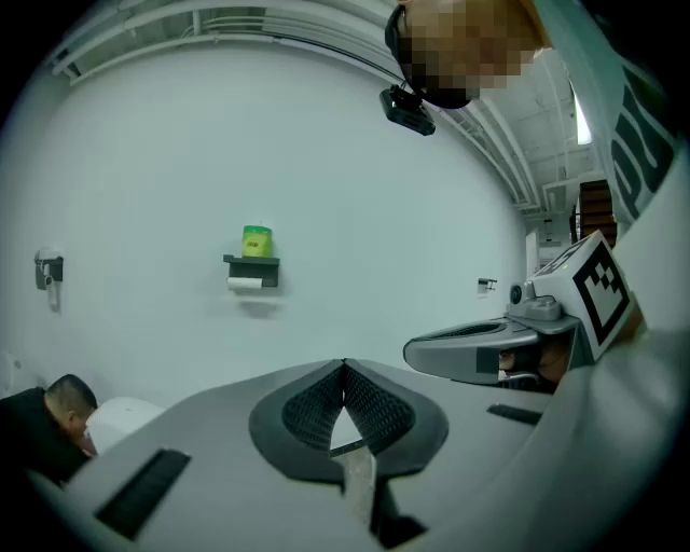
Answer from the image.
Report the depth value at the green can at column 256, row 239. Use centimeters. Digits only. 45.0
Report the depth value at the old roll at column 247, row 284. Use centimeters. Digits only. 44.1
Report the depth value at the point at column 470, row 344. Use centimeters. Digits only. 7.8
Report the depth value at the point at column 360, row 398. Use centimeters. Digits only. 8.0
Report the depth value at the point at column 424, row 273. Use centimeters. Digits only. 86.4
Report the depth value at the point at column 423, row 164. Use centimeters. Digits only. 86.0
